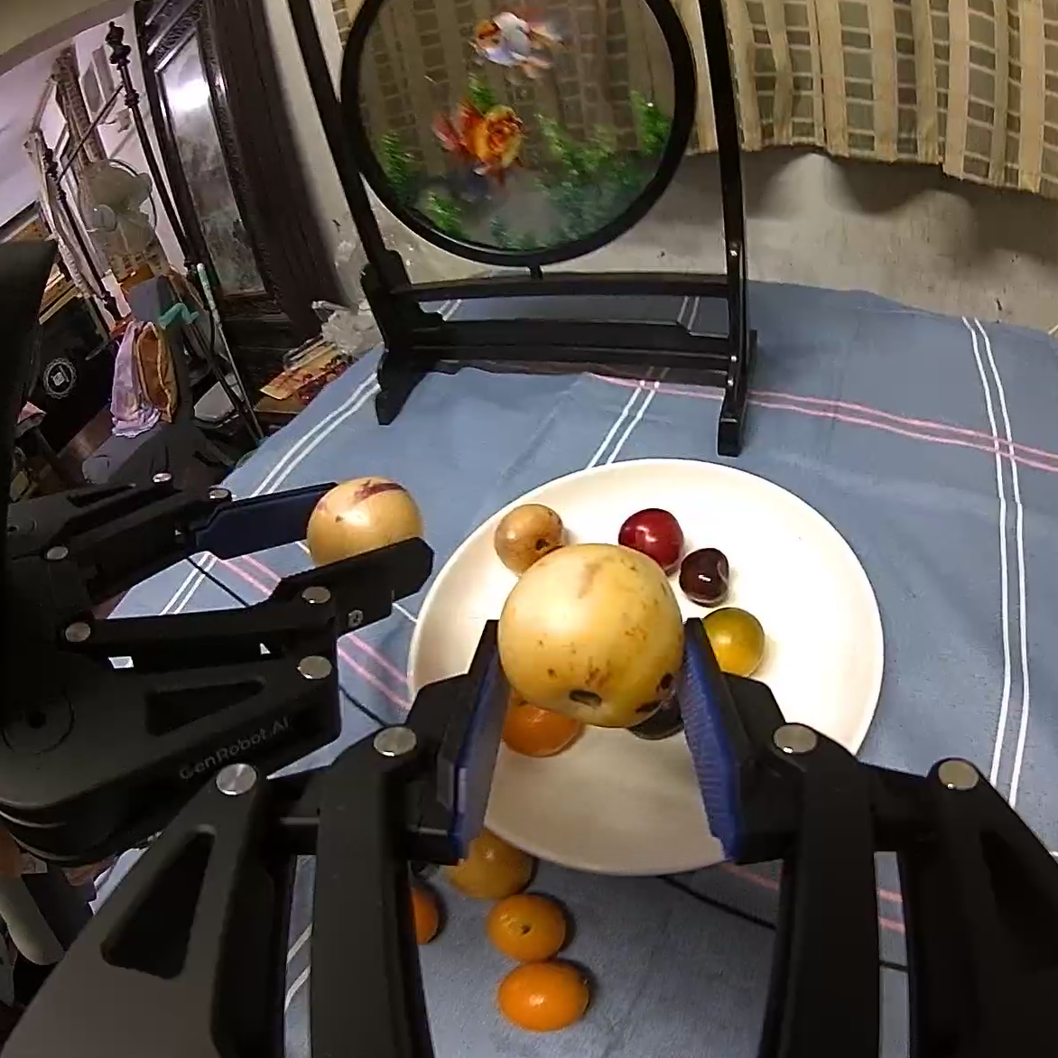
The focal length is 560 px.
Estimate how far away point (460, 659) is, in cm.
31.0
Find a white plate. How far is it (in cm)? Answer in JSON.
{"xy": [617, 803], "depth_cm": 24.5}
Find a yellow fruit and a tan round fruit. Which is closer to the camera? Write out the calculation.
Yellow fruit: at (496, 868), depth: about 20.9 cm
Tan round fruit: at (592, 632), depth: about 9.9 cm
Depths: 9.9 < 20.9
Closer: tan round fruit
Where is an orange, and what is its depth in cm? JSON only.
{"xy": [526, 925], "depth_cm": 18.5}
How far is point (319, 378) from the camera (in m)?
1.188
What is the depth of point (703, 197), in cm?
94.6
